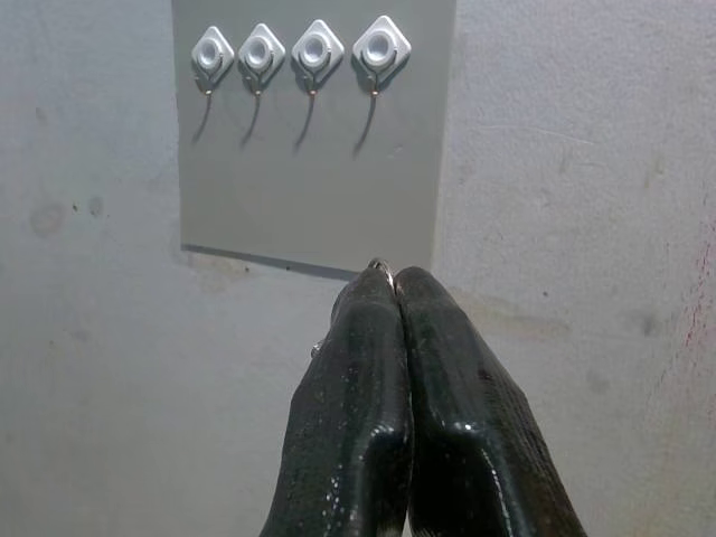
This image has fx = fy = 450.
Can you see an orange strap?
no

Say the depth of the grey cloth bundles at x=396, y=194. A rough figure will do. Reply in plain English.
I'd need a view that shows the grey cloth bundles, and this one doesn't.

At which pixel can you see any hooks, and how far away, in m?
x=316, y=49, 0.41m

